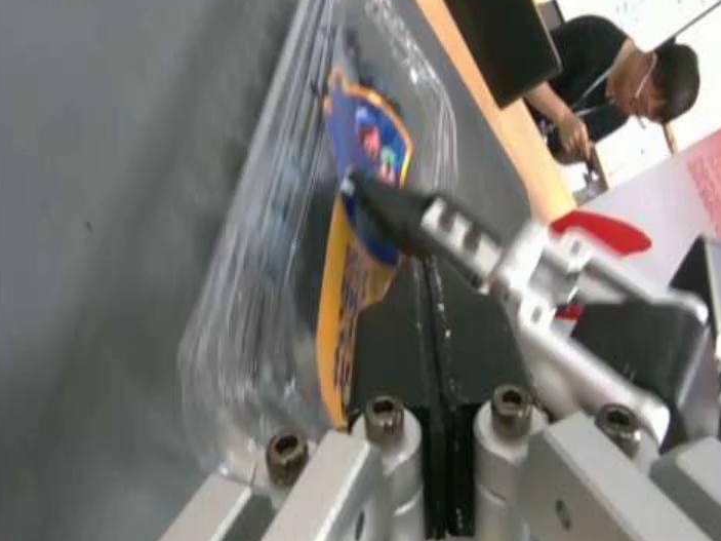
> Looking at this photo, what's the depth of pixel column 164, row 499? Reply in plain English.
Approximately 4.6 inches.
> Depth reading at pixel column 29, row 533? Reply in plain English.
3.7 inches.
> If I'm looking through this camera, how far away is pixel column 712, row 35? Reply in plain English.
97.5 inches or so.
> What depth does the camera see pixel column 516, row 74 at? Reply in plain English.
22.4 inches or so.
> how far away is pixel column 207, row 537 from the camera in this shot
Reply in plain English.
The depth is 2.8 inches.
